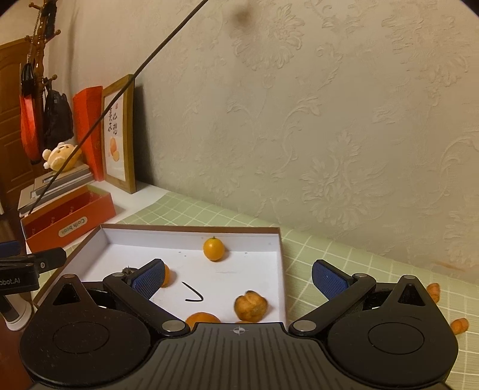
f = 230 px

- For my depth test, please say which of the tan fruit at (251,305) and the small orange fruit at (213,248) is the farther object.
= small orange fruit
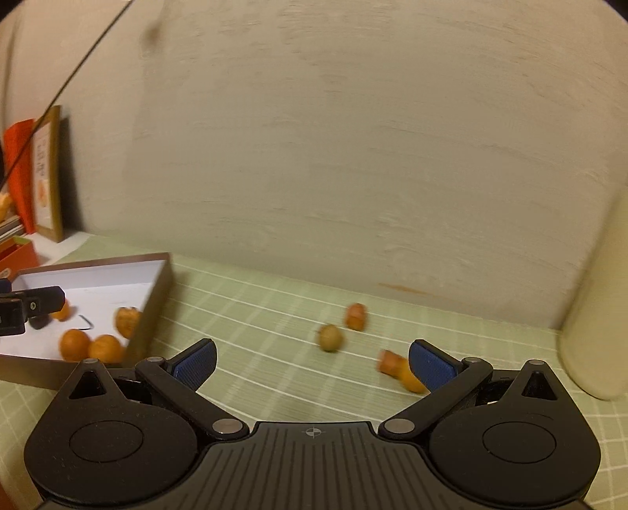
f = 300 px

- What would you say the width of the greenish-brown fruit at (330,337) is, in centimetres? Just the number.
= 2.7
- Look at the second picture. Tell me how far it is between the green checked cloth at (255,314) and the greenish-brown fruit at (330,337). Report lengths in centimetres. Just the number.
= 10.3
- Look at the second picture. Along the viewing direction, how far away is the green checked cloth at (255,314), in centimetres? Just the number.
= 33.7
